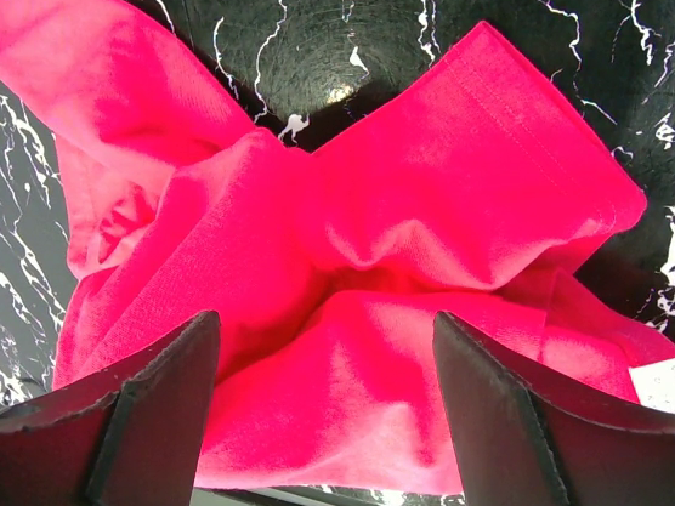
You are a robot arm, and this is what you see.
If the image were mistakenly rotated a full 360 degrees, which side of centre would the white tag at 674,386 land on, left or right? right
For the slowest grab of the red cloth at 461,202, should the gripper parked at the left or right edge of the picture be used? left
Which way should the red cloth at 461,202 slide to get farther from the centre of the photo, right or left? right
